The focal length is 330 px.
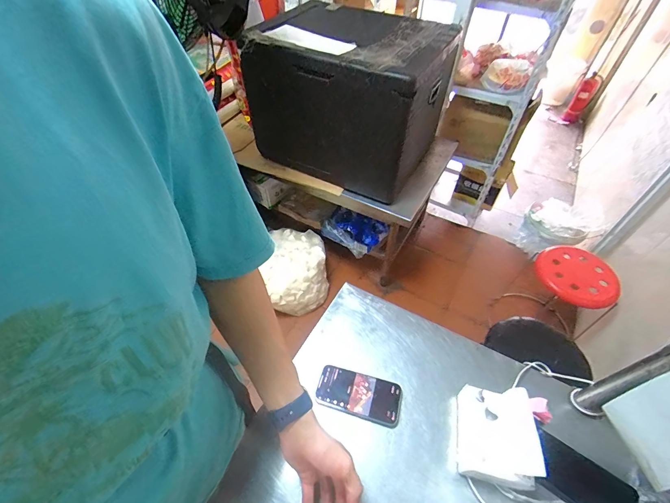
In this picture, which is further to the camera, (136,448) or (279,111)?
(279,111)

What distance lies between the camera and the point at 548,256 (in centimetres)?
131.5

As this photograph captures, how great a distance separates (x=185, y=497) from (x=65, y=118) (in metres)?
0.382

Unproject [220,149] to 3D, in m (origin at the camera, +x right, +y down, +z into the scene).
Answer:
(-0.101, -0.089, 0.288)

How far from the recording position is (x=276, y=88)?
1.252m

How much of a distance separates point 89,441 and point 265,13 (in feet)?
5.340

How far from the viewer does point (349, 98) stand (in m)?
1.095

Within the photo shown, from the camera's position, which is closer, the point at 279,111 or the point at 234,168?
the point at 234,168

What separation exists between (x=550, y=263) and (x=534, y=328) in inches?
14.06

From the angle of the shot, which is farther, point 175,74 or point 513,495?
point 513,495

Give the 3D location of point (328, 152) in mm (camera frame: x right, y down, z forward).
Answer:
(-27, -391, 1298)

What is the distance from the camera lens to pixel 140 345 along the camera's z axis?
0.235 meters

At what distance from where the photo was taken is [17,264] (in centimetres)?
15.9

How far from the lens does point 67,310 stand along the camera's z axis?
18.3 cm

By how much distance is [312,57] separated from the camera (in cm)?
111.8

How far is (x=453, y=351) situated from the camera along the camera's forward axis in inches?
25.13

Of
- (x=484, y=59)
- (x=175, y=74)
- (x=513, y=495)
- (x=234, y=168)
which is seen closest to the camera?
(x=175, y=74)

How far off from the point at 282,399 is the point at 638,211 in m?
1.763

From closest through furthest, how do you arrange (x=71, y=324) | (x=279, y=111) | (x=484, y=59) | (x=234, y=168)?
(x=71, y=324) < (x=234, y=168) < (x=279, y=111) < (x=484, y=59)

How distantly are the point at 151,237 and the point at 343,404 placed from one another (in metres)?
0.453

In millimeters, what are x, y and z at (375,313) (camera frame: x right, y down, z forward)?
(84, 131, 690)

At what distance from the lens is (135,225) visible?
0.689ft

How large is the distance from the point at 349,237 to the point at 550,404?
1.083 metres
